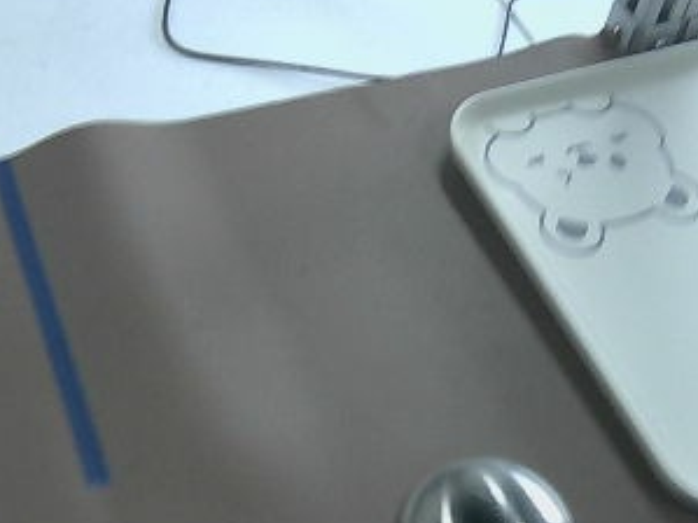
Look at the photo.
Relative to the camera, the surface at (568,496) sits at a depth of 46.3 cm.
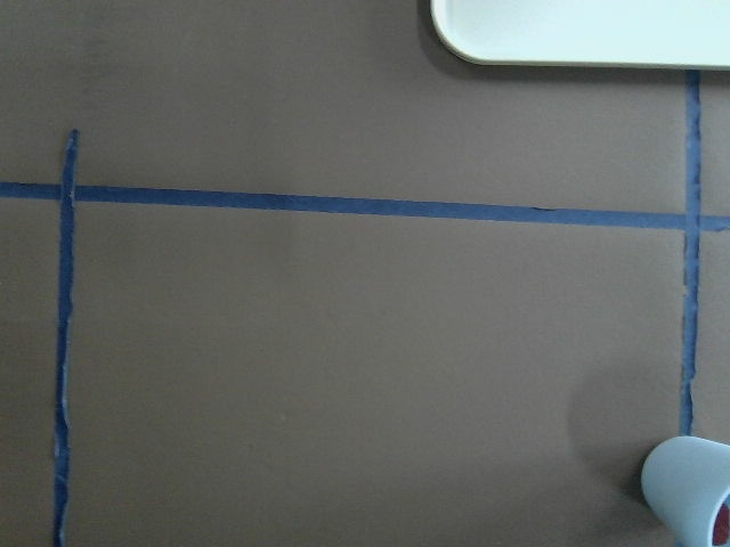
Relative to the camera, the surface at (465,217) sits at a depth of 34.0 cm.
